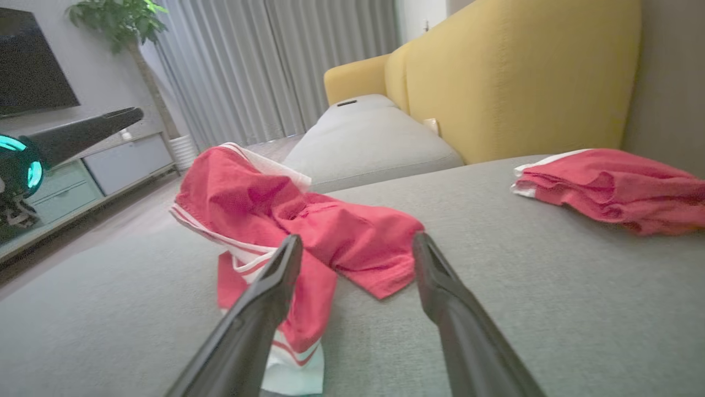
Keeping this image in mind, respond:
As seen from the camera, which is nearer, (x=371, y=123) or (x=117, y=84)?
(x=371, y=123)

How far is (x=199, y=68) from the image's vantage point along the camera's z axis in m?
3.510

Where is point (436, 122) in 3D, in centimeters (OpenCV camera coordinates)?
(29.7, -34.8, 96.2)

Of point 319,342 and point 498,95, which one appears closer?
point 319,342

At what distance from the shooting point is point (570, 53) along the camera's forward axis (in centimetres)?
49.6

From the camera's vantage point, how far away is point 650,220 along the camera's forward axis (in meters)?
0.230

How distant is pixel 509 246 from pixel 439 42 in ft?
2.698

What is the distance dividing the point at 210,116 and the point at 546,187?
4390 mm

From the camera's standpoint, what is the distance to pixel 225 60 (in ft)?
11.358

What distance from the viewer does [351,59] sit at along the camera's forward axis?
3462 millimetres

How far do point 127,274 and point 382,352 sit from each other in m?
0.386

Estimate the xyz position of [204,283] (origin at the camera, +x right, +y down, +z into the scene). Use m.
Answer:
(-0.173, 0.073, 0.312)

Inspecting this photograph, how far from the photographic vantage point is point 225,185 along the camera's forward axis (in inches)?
10.54

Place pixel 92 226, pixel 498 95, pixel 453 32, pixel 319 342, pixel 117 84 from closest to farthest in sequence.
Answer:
pixel 319 342, pixel 498 95, pixel 453 32, pixel 92 226, pixel 117 84

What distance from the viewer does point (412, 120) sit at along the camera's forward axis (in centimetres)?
109.0

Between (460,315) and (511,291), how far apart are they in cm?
18.3

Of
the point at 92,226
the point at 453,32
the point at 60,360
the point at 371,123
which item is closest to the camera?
the point at 60,360

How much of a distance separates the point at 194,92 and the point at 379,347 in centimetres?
448.8

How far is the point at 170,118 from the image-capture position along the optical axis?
3174 mm

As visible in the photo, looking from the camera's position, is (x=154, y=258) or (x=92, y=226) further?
(x=92, y=226)

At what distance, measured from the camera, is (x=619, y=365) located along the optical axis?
15.9cm

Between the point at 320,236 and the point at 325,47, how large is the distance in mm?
3852

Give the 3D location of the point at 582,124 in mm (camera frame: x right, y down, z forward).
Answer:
(485, -202, 557)
